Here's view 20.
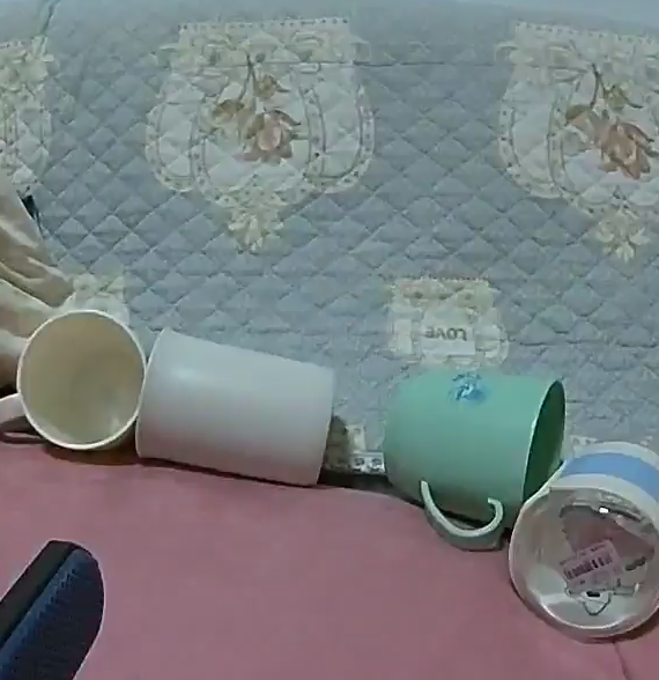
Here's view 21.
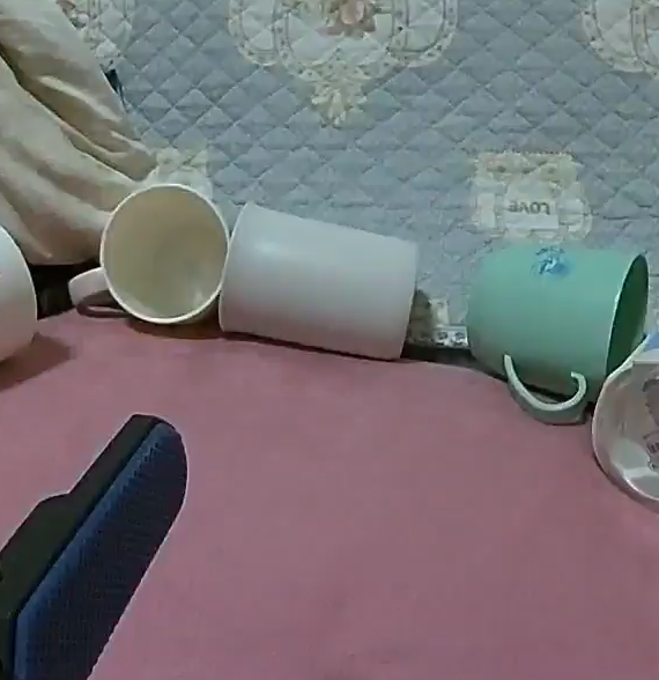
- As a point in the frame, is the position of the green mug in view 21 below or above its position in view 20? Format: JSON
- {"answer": "above"}
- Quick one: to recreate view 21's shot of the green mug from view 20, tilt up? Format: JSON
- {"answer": "no"}
